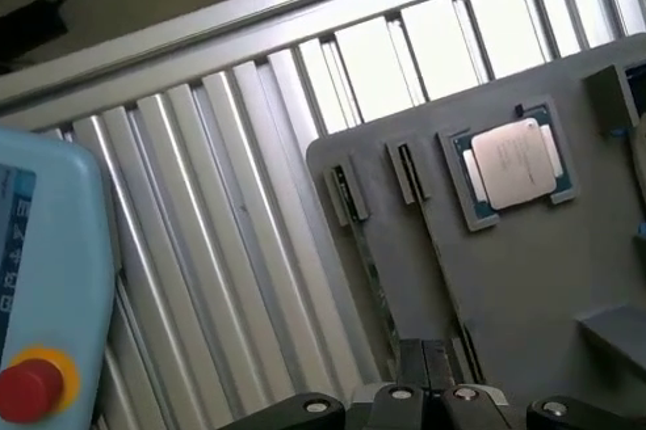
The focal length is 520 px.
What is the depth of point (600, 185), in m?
0.290
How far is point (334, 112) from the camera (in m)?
0.300
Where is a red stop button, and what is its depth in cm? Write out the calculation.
Location: (25, 392)
Edges: (5, 368), (49, 412)
Span in pixels = sqrt((49 - 5)^2 + (412 - 368)^2) = 62 px
True span: about 3.0 cm
Depth = focal length * true span / span in pixels = 520 * 3.0 / 62 = 25.2 cm
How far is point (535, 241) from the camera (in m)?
0.292
